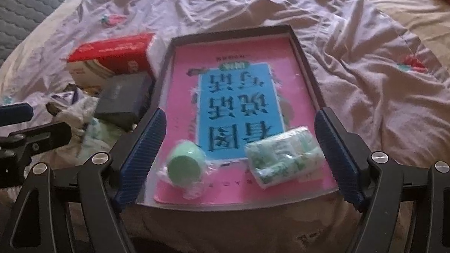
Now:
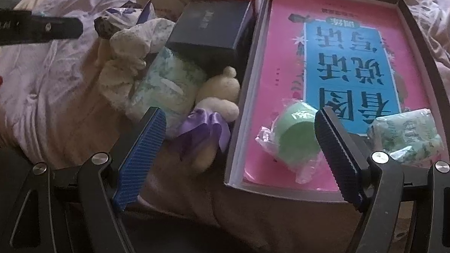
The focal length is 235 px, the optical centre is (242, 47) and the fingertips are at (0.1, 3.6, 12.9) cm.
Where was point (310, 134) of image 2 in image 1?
[185, 164]
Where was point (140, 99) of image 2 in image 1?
[82, 156]
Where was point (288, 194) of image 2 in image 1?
[186, 207]
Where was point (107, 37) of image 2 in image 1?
[55, 115]
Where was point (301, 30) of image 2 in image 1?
[196, 81]
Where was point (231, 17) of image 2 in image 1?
[132, 88]
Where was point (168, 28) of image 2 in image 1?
[93, 103]
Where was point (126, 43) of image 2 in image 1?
[66, 120]
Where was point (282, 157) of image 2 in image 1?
[171, 182]
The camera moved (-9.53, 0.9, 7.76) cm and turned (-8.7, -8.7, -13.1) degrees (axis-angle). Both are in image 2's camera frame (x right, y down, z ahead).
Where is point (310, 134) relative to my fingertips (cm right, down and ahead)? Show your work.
Match in image 1: (185, 164)
Lens distortion: too large to triangulate
Depth by eye ≈ 16.0 cm
Right of the camera ≈ 5.0 cm
Down from the camera ≈ 6.4 cm
Offset = (right, down, depth) - fingertips = (5.0, 6.4, 16.0) - (0.1, 3.6, 12.9) = (4.9, 2.8, 3.1) cm
Is that point where the fingertips would close? no
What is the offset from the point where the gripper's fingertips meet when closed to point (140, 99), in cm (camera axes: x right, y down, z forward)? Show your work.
Match in image 1: (82, 156)
Lens distortion: too large to triangulate
Depth by eye ≈ 18.2 cm
Right of the camera ≈ -8.6 cm
Down from the camera ≈ 4.4 cm
Offset = (right, down, depth) - fingertips = (-8.6, 4.4, 18.2) - (0.1, 3.6, 12.9) = (-8.7, 0.8, 5.3) cm
Is that point where the fingertips would close? no
